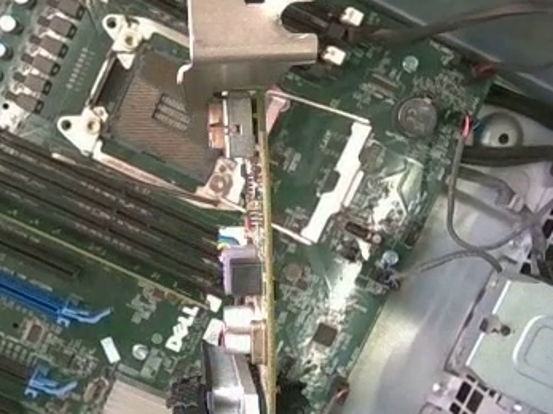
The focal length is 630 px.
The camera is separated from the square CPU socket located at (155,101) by thirty-one centimetres.
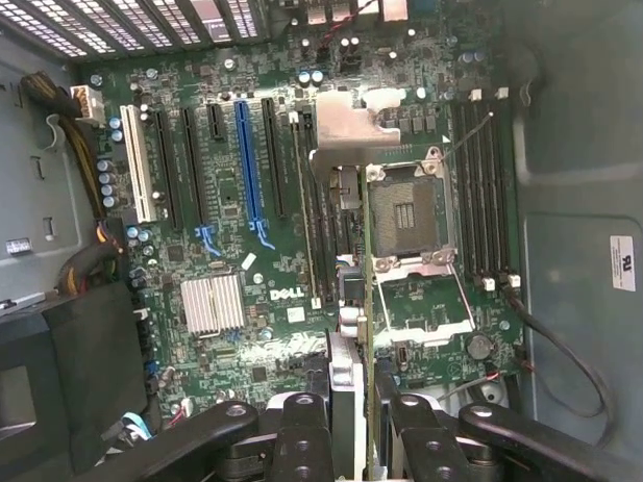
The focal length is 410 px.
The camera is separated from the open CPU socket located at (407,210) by thirty-two centimetres.
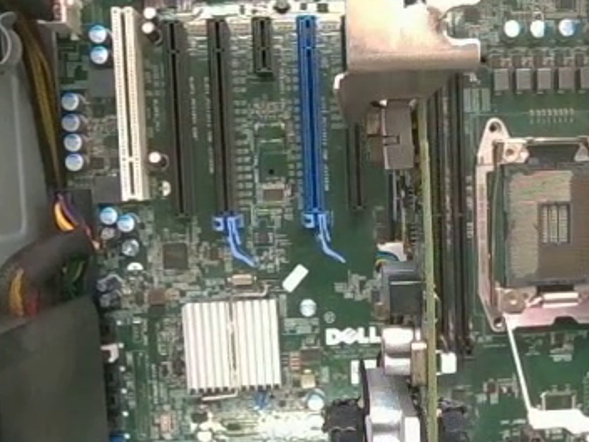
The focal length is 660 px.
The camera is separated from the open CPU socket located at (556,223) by thirty-one centimetres.
